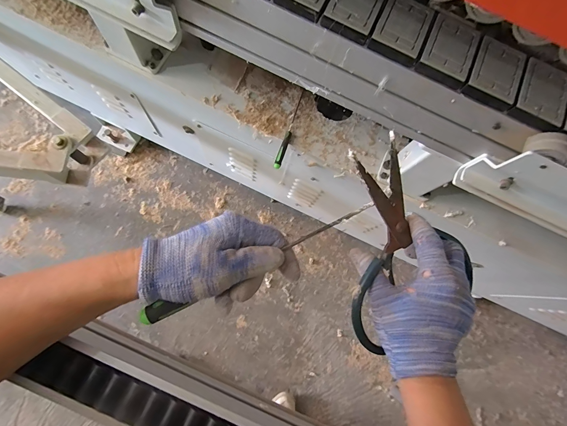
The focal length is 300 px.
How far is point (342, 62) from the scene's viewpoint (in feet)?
1.318

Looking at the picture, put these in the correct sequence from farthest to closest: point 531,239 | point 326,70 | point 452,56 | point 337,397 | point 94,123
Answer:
point 94,123, point 337,397, point 531,239, point 326,70, point 452,56

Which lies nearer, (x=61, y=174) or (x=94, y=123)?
(x=61, y=174)

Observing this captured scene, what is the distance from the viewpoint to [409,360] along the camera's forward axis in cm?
24.4

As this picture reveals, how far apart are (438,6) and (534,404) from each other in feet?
4.717

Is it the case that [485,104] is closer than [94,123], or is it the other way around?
[485,104]

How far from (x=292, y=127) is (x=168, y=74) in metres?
0.313

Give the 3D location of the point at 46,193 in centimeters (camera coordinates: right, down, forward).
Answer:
(-95.3, -8.0, 119.1)

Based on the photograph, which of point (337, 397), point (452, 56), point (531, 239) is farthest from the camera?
point (337, 397)

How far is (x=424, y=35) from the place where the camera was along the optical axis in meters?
0.361

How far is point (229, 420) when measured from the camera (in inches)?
9.98

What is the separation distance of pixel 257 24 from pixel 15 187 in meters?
1.298

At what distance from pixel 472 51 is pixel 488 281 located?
75.9cm

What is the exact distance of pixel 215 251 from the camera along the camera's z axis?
0.215 metres

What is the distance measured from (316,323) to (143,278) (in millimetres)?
1023

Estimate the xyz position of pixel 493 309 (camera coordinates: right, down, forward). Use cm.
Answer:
(85.2, 39.0, 120.1)

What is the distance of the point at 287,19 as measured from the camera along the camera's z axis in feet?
1.248

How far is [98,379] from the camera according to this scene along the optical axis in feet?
0.811

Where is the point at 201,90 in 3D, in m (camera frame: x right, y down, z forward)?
(-0.187, -0.279, 0.674)

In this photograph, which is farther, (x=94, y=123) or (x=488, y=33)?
(x=94, y=123)

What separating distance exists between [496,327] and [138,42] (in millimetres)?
1510

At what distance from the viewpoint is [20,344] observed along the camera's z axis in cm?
20.6

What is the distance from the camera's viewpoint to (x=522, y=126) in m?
0.376
